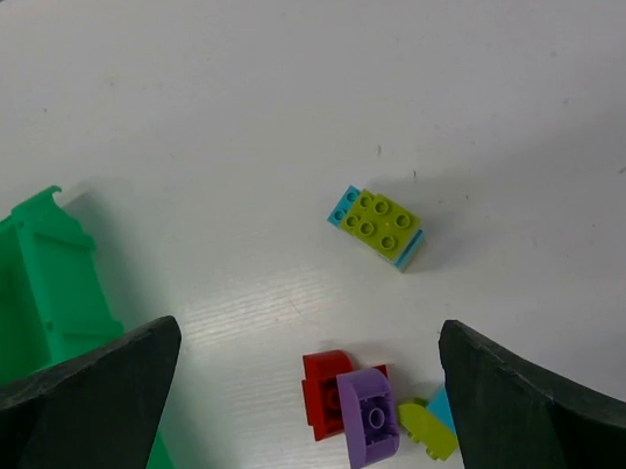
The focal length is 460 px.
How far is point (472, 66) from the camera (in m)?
0.359
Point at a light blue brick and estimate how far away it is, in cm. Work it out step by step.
Location: (349, 199)
Edges: (332, 224), (355, 187)
Size in pixels = sqrt((355 - 332)^2 + (224 - 187)^2) = 44 px
Real size: about 3.1 cm
Distance = focal length * real size / size in pixels = 460 * 3.1 / 44 = 32.4 cm
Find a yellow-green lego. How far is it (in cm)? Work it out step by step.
Location: (424, 427)
Edges: (402, 401), (449, 456)
Size in pixels = sqrt((449 - 402)^2 + (456 - 401)^2) = 72 px
Real size: about 4.6 cm
Distance = focal length * real size / size in pixels = 460 * 4.6 / 72 = 29.4 cm
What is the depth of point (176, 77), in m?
0.427
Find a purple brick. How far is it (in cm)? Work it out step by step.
Location: (367, 403)
Edges: (361, 370), (377, 461)
Size in pixels = sqrt((377 - 361)^2 + (461 - 370)^2) = 92 px
Real size: about 5.9 cm
Distance = focal length * real size / size in pixels = 460 * 5.9 / 92 = 29.5 cm
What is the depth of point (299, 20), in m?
0.401
